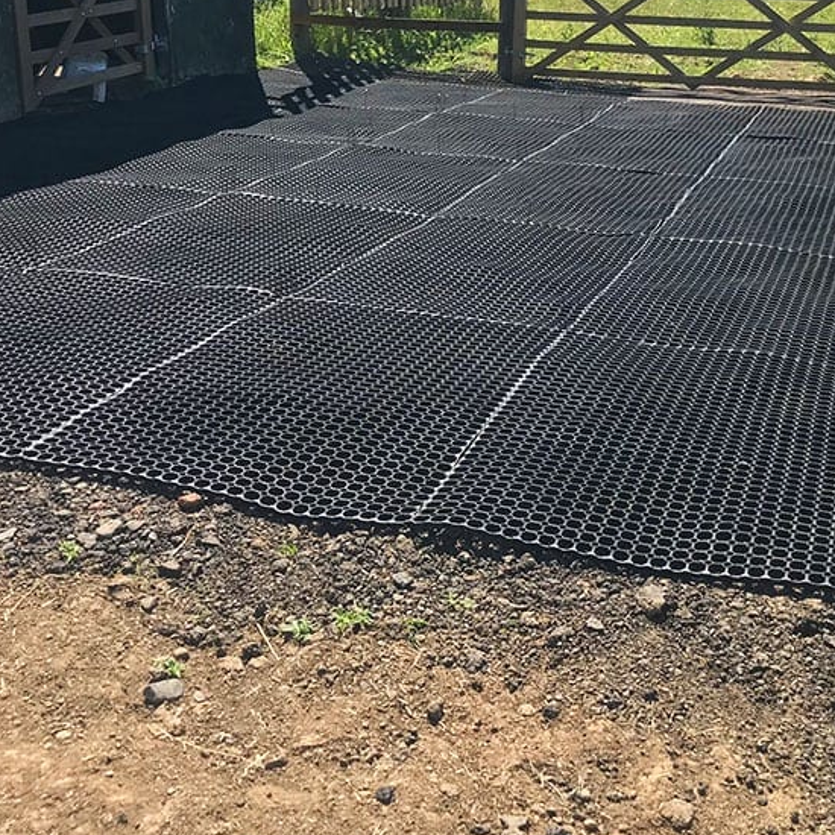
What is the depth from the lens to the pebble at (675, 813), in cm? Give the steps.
Edge pixels: (658, 815), (696, 815)
Real size across the line of sight ≈ 7.0 cm
Size in pixels = 696 - 658 = 38 px
Focal length ≈ 1210 px
Depth = focal length × real size / size in pixels = 1210 × 7.0 / 38 = 222.9 cm
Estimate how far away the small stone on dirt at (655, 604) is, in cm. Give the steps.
Edge pixels: (654, 582), (654, 621)
Real size across the line of sight ≈ 9.5 cm
Size in pixels = 621 - 582 = 39 px
Depth = focal length × real size / size in pixels = 1210 × 9.5 / 39 = 294.7 cm
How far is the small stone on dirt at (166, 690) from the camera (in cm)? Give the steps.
Edge pixels: (143, 696), (185, 687)
Real size across the line of sight ≈ 9.3 cm
Size in pixels = √((185 - 143)² + (696 - 687)²) = 43 px
Depth = focal length × real size / size in pixels = 1210 × 9.3 / 43 = 261.7 cm
